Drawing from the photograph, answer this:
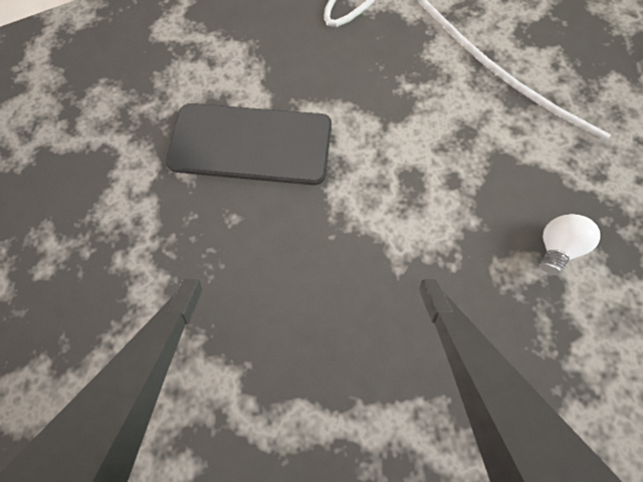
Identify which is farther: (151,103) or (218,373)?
(151,103)

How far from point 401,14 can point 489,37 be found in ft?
0.297

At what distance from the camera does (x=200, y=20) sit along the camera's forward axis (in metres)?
0.298

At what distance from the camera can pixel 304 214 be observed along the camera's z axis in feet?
0.796

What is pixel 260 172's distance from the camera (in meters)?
0.244

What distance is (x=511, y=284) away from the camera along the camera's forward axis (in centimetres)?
22.3

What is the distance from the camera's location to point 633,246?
0.746 ft

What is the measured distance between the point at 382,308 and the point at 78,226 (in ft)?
0.874

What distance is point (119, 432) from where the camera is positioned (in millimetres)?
77

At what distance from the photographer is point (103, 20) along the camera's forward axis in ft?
0.992

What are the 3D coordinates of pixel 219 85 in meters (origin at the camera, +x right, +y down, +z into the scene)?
(-0.099, -0.151, 0.277)

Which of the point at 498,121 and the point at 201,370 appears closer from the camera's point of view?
the point at 201,370

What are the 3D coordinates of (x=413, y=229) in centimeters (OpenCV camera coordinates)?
(7.6, -1.0, 23.6)

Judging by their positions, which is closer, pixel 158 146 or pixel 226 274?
pixel 226 274

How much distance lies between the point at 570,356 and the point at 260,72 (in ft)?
1.167

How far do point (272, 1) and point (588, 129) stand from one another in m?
0.329

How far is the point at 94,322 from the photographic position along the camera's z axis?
226mm

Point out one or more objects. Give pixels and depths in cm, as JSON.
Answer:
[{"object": "phone", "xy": [250, 144], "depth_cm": 25.1}, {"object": "bulb", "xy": [568, 241], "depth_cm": 20.4}]
